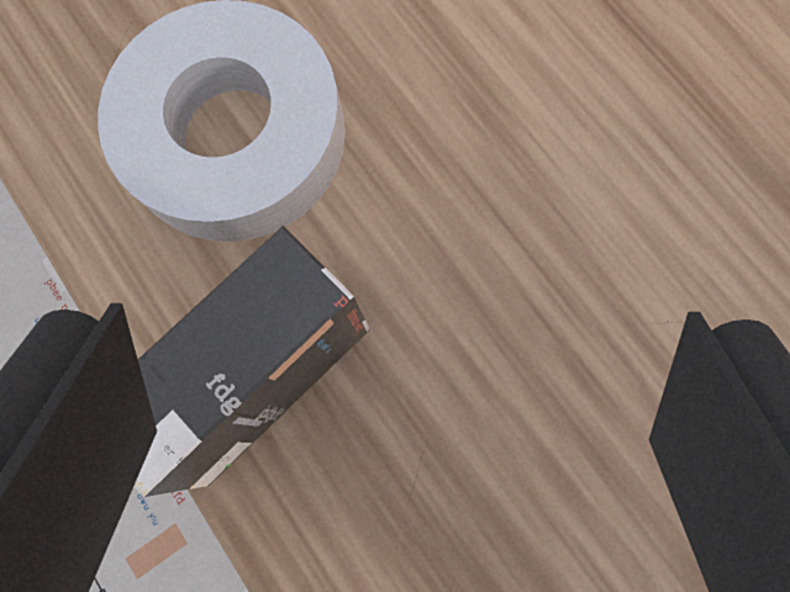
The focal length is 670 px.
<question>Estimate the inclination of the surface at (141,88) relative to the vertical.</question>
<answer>90°</answer>
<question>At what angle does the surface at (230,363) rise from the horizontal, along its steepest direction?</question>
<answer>0°</answer>
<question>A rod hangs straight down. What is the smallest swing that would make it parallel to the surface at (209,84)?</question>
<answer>0°</answer>
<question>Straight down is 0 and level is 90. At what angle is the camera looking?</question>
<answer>13°</answer>
